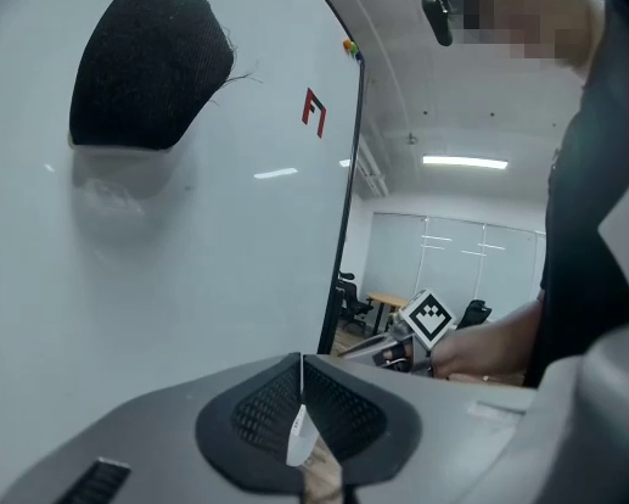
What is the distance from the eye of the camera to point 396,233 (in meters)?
3.502

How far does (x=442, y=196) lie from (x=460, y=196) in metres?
0.354

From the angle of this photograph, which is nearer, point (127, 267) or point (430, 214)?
point (127, 267)

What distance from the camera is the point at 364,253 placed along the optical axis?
3.860 metres

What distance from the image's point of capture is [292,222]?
0.694ft

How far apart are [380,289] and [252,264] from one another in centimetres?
364.9

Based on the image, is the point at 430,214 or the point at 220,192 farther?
the point at 430,214

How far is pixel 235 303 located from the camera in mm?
154

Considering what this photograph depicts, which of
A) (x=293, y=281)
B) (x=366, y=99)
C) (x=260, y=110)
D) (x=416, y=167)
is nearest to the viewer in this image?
(x=260, y=110)

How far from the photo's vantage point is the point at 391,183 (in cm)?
360.4

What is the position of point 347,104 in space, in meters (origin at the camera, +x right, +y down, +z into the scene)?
(0.067, -0.279, 0.299)

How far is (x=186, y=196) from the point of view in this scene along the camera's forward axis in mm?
106

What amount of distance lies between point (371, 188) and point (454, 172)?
5.657 feet

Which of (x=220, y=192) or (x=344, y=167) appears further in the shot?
(x=344, y=167)

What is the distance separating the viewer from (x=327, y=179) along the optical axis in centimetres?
27.0

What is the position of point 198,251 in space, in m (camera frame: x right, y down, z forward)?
(-0.084, -0.001, 0.119)

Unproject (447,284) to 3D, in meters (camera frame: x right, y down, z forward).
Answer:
(2.411, 0.547, 2.964)

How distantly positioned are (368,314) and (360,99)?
3.455 meters

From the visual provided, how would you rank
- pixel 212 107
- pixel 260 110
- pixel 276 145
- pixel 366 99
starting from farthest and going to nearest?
pixel 366 99 > pixel 276 145 > pixel 260 110 > pixel 212 107

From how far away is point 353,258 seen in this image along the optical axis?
361.1 cm

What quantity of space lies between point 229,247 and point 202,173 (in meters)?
0.062

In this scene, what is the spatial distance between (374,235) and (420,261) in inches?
40.02

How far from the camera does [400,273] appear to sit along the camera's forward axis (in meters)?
3.362
